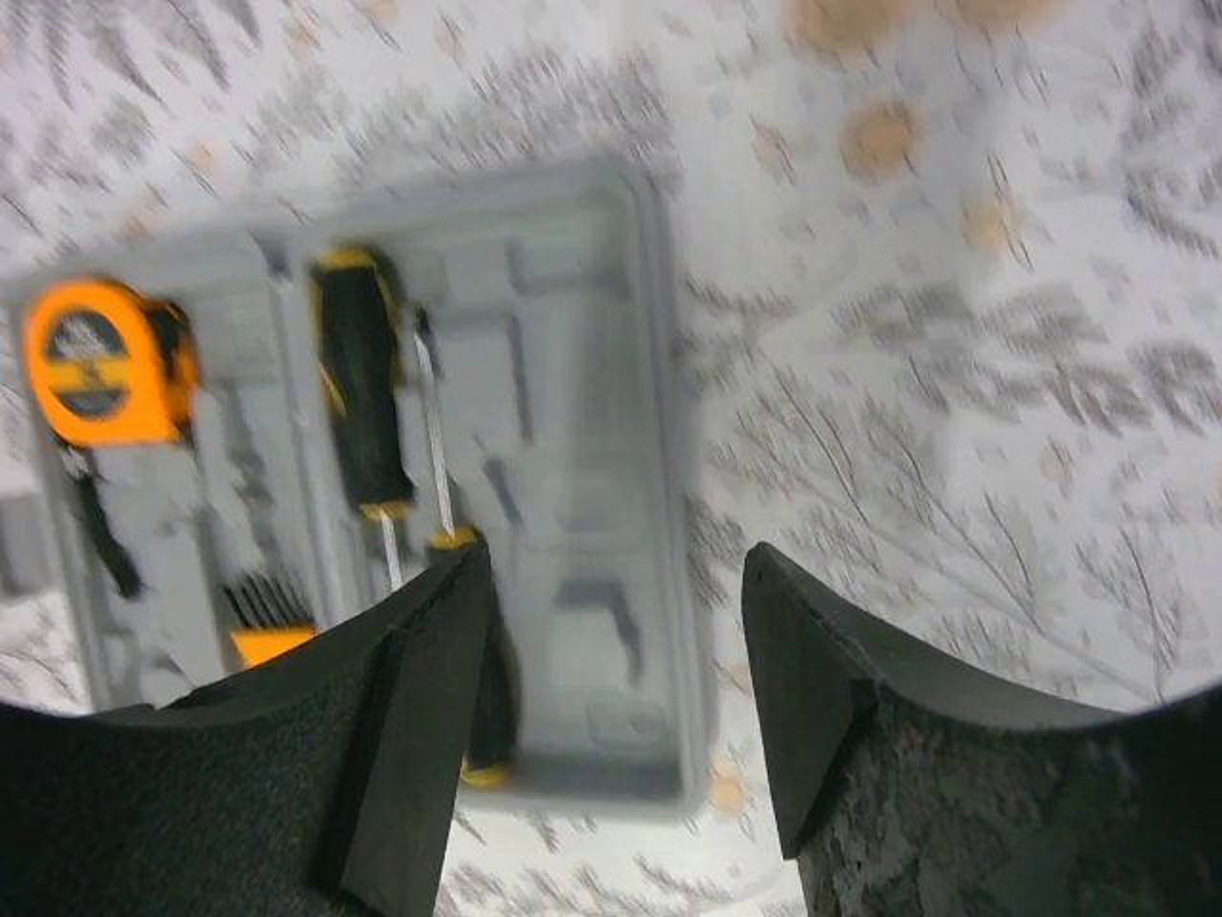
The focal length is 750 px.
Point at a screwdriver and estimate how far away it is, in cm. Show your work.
Location: (354, 304)
Edge pixels: (351, 246), (372, 520)
Size in pixels = sqrt((372 - 351)**2 + (520 - 246)**2) = 275 px
Real size ~ 8.8 cm
Distance from the camera = focal length * real size / size in pixels = 750 * 8.8 / 275 = 24.0 cm
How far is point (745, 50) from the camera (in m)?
0.213
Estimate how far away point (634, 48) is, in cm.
22.1
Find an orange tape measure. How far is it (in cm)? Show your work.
Location: (111, 367)
Edge pixels: (26, 366), (196, 355)
Size in pixels = sqrt((196 - 26)**2 + (366 - 355)**2) = 170 px
Real size ~ 6.3 cm
Distance from the camera = focal length * real size / size in pixels = 750 * 6.3 / 170 = 27.8 cm
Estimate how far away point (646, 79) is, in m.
0.222
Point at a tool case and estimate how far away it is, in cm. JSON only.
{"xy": [537, 268], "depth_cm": 23.2}
